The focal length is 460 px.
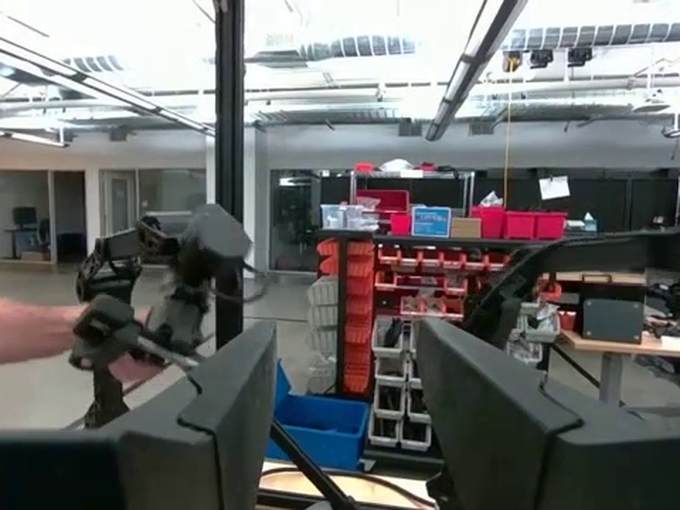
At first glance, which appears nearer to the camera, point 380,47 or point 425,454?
point 425,454

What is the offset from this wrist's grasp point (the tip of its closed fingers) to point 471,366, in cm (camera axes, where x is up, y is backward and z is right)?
(0.0, 3.0, 2.1)

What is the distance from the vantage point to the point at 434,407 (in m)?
0.095

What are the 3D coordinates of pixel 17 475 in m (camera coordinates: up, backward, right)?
(-0.017, -0.033, -0.025)

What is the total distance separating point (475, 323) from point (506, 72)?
4.399 metres

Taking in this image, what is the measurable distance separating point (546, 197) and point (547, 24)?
176.0 cm

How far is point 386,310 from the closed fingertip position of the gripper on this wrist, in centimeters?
259.1

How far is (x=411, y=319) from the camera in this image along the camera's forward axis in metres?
2.439

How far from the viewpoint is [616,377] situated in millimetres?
2561

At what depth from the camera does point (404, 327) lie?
8.142ft

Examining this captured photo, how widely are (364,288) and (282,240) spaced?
2.857m

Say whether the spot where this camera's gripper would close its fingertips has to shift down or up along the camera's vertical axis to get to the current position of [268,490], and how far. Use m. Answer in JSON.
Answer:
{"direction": "down", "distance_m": 0.415}

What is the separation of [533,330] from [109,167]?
5.099 m

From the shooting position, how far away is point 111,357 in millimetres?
454

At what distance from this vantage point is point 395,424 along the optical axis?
2494mm

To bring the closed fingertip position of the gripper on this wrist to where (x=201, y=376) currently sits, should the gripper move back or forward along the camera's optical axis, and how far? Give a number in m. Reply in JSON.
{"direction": "back", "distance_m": 0.038}

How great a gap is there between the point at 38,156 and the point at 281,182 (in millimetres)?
3001

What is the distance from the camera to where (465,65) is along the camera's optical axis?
3.173 meters

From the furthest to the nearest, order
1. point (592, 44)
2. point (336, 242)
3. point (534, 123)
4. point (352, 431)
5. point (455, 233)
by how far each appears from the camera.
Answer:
1. point (534, 123)
2. point (592, 44)
3. point (336, 242)
4. point (352, 431)
5. point (455, 233)

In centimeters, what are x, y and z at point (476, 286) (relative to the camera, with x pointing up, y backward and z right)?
(-16.2, -236.3, 68.3)

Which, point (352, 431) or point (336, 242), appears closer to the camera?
point (352, 431)

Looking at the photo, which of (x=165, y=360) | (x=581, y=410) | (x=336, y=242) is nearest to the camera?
(x=581, y=410)

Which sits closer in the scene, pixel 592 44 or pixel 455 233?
pixel 455 233

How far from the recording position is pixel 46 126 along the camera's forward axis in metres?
5.073

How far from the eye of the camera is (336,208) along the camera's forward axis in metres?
3.094

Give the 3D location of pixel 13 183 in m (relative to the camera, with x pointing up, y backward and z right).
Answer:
(0.880, -5.222, -4.010)

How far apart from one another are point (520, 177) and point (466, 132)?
2.617 ft
